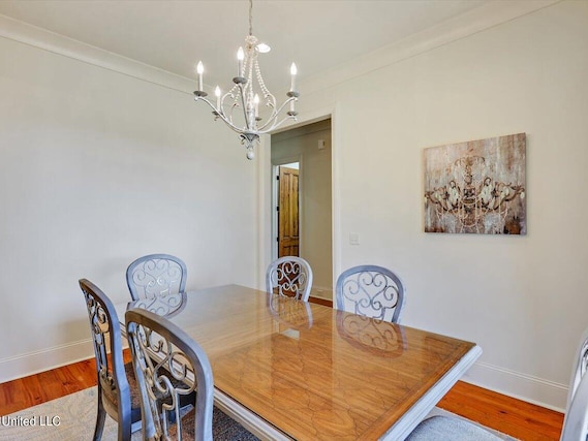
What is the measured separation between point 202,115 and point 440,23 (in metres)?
2.51

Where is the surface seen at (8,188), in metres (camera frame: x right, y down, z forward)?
(-2.20, -0.25, 2.46)

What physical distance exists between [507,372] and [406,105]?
7.20 feet

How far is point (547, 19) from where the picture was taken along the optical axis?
2002 millimetres

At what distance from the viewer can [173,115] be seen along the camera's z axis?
3353 millimetres

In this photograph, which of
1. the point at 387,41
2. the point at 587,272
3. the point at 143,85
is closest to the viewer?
the point at 587,272

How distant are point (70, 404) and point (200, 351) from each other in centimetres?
208

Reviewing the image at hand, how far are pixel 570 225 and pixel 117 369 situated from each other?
2601mm

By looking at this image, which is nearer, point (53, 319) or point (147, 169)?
point (53, 319)

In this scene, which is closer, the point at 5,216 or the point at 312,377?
the point at 312,377

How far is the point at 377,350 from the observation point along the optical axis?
1.27 meters

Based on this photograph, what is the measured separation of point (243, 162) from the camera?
397 cm

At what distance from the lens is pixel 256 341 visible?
1.38 meters

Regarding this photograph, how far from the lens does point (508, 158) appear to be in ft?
6.93

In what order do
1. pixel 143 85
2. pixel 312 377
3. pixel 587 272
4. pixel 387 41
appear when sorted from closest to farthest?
pixel 312 377 → pixel 587 272 → pixel 387 41 → pixel 143 85

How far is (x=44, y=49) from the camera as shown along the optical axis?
261 cm

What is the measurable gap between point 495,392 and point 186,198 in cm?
327

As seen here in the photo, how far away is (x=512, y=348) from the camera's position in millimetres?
2135

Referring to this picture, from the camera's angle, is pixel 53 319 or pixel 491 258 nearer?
pixel 491 258

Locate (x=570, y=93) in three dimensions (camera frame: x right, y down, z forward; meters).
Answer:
(1.75, -0.80, 1.91)

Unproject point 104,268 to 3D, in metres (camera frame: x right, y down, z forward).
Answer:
(-1.73, 0.44, 2.90)

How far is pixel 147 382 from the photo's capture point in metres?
0.98

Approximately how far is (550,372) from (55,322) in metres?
3.75
